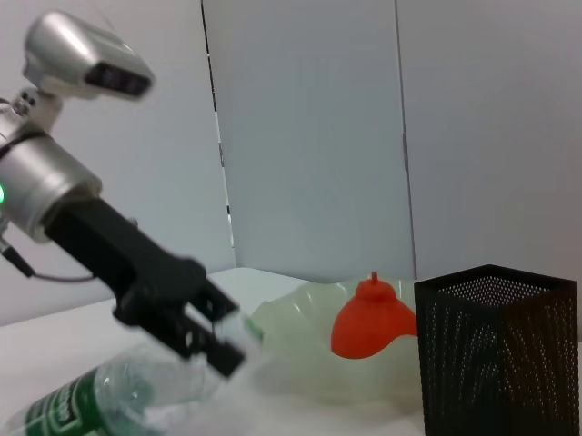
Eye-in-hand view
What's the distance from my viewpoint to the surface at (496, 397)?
The depth is 32.4 cm.

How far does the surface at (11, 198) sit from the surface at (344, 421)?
Roughly 28.6 cm.

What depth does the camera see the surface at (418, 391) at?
Approximately 43.7 cm.

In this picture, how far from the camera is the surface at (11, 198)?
Roughly 37.3 cm from the viewpoint.

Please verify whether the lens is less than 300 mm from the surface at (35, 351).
nope

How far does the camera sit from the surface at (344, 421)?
I'd estimate 41.9 cm.

